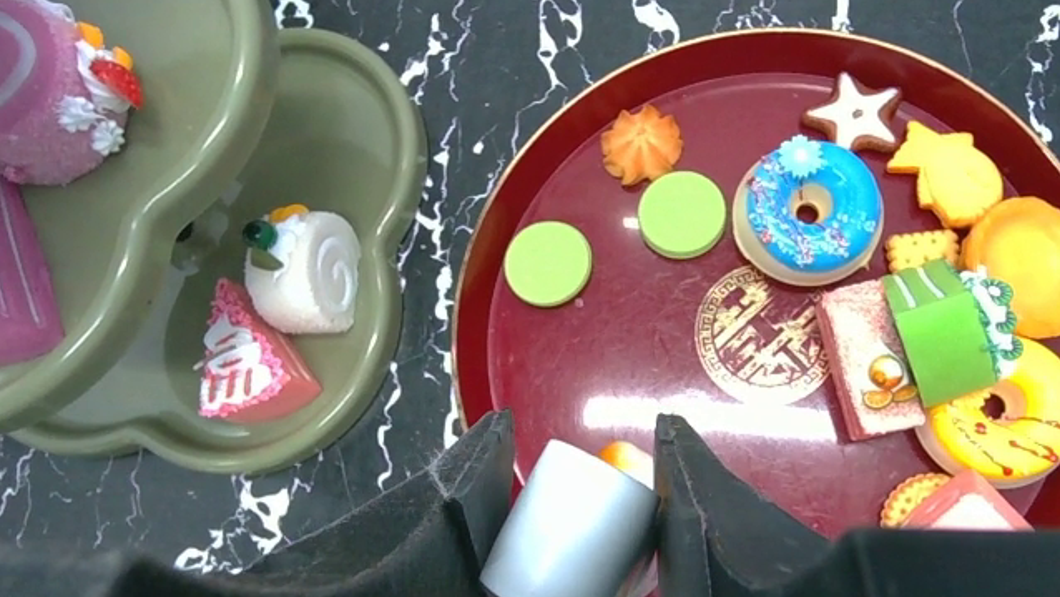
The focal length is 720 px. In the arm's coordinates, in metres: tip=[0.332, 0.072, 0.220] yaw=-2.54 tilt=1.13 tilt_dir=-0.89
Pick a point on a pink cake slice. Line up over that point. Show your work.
Pink cake slice: at (258, 381)
Where the gripper would land: (663, 483)
Error right in the picture: about -0.188 m
Error up in the picture: about 0.046 m
Picture right, in the arm's axes = (cos(yaw), sin(yaw)) = (cos(-2.54), sin(-2.54)) = (-0.824, -0.566)
Picture up, in the arm's axes = (-sin(yaw), cos(yaw)) = (0.566, -0.824)
Move = error right * picture right + error up * picture up = -0.188 * (-0.824, -0.566) + 0.046 * (0.566, -0.824) = (0.181, 0.069) m
New position = tip + move = (0.332, 0.072) + (0.181, 0.069) = (0.513, 0.141) m
Distance to move = sqrt(0.181^2 + 0.069^2) = 0.194 m
Lined up to begin with (within 0.02 m)? 0.194 >= 0.02, so no
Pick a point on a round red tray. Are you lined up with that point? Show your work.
Round red tray: at (683, 340)
Where the gripper would land: (663, 483)
Error right in the picture: about 0.012 m
Error up in the picture: about 0.068 m
Picture right, in the arm's axes = (cos(yaw), sin(yaw)) = (cos(-2.54), sin(-2.54)) = (-0.824, -0.566)
Picture up, in the arm's axes = (-sin(yaw), cos(yaw)) = (0.566, -0.824)
Move = error right * picture right + error up * picture up = 0.012 * (-0.824, -0.566) + 0.068 * (0.566, -0.824) = (0.029, -0.063) m
New position = tip + move = (0.332, 0.072) + (0.029, -0.063) = (0.361, 0.009) m
Distance to move = sqrt(0.029^2 + (-0.063)^2) = 0.069 m
Lined up (within 0.02 m)? 0.069 >= 0.02, so no
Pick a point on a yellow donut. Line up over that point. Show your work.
Yellow donut: at (1012, 444)
Where the gripper would land: (663, 483)
Error right in the picture: about 0.148 m
Error up in the picture: about 0.011 m
Picture right, in the arm's axes = (cos(yaw), sin(yaw)) = (cos(-2.54), sin(-2.54)) = (-0.824, -0.566)
Picture up, in the arm's axes = (-sin(yaw), cos(yaw)) = (0.566, -0.824)
Move = error right * picture right + error up * picture up = 0.148 * (-0.824, -0.566) + 0.011 * (0.566, -0.824) = (-0.116, -0.093) m
New position = tip + move = (0.332, 0.072) + (-0.116, -0.093) = (0.216, -0.021) m
Distance to move = sqrt((-0.116)^2 + (-0.093)^2) = 0.149 m
Lined up to begin with (within 0.02 m)? 0.149 >= 0.02, so no
